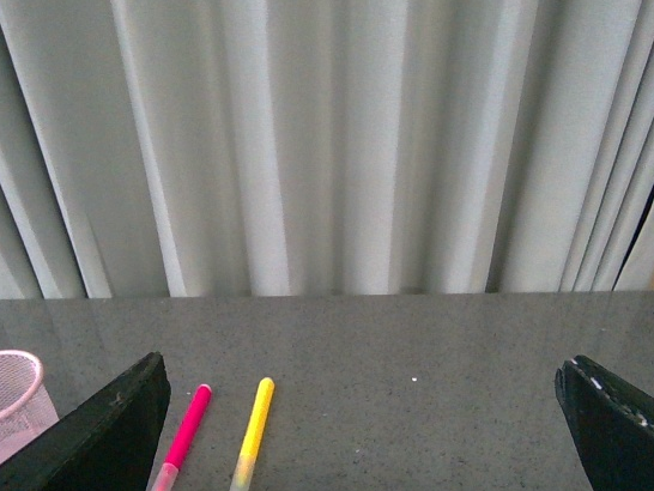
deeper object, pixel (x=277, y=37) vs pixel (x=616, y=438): pixel (x=277, y=37)
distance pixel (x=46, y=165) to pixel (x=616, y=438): 25.6 in
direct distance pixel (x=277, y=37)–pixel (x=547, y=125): 12.8 in
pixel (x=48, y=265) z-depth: 24.6 in
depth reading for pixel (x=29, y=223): 23.1 in
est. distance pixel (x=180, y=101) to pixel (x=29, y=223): 9.7 in
